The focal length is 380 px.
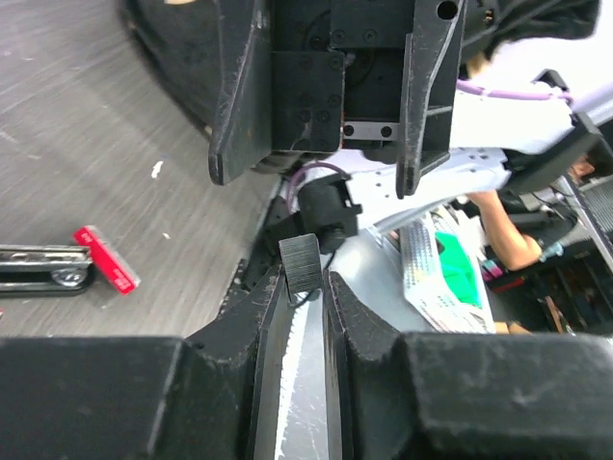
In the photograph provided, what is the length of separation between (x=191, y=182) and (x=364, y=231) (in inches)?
17.28

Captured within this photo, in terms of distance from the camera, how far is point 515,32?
47.1 centimetres

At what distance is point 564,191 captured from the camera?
831mm

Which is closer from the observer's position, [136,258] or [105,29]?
[136,258]

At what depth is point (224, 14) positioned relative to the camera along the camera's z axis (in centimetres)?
16.2

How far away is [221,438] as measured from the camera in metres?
0.057

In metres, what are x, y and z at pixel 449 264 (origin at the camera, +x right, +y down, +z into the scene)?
(0.355, 0.086, 0.934)

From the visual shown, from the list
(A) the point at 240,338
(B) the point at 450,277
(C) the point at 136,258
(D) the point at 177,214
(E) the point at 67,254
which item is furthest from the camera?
(B) the point at 450,277

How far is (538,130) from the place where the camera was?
0.388 m

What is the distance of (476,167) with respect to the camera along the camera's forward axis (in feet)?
1.496

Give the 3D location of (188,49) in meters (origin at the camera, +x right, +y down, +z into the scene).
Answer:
(-0.155, -0.237, 0.495)

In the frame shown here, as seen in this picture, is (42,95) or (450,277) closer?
(42,95)

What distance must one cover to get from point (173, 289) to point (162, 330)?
1.85 inches

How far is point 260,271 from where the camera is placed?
0.509m

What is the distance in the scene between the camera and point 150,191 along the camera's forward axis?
44.2 cm

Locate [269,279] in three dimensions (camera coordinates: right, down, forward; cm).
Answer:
(-1.2, 1.6, 12.5)

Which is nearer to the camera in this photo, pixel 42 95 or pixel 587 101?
pixel 42 95

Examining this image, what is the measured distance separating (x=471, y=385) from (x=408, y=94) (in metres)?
0.120

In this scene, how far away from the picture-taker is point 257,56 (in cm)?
16.3

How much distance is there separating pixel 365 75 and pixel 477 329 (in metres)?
0.772

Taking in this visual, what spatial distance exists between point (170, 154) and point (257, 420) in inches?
18.54

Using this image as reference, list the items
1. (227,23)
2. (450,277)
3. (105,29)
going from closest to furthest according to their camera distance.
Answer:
1. (227,23)
2. (105,29)
3. (450,277)

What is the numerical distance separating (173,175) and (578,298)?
552.2 cm
